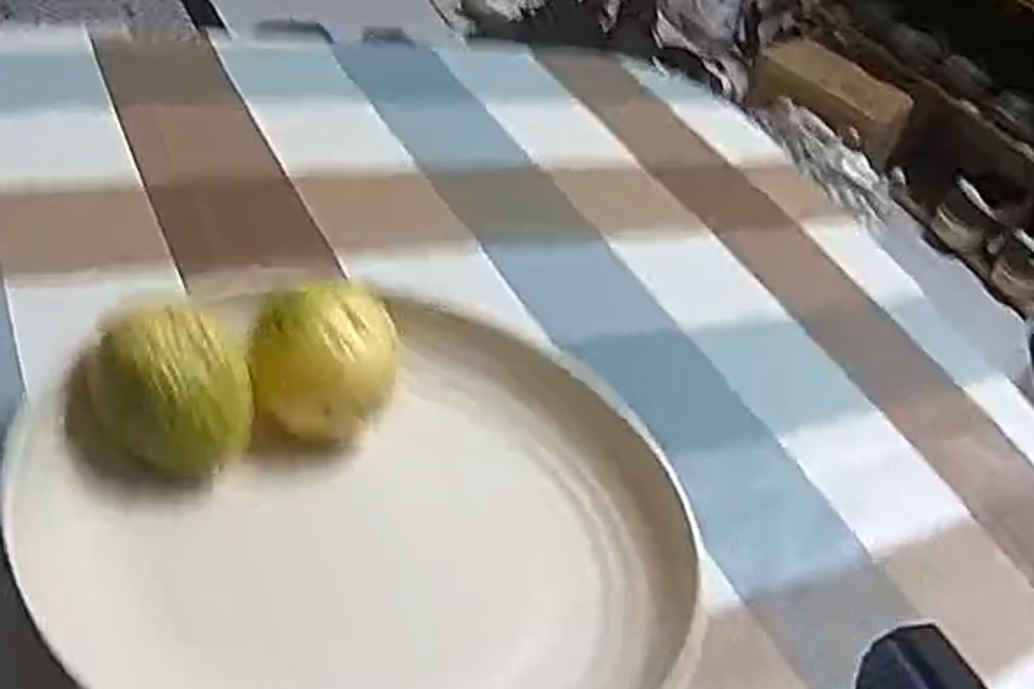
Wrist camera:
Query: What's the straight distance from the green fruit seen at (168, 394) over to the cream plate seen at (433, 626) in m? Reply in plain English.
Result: Measured point to point, the green fruit seen at (168, 394) and the cream plate seen at (433, 626) are 0.115 metres apart.
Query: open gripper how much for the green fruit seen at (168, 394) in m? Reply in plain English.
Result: The width of the green fruit seen at (168, 394) is 0.053 metres.
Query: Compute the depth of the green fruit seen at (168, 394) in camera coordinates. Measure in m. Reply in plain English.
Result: The depth of the green fruit seen at (168, 394) is 0.348 metres.
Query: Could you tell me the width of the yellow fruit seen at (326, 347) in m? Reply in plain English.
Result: The estimated width of the yellow fruit seen at (326, 347) is 0.051 metres.
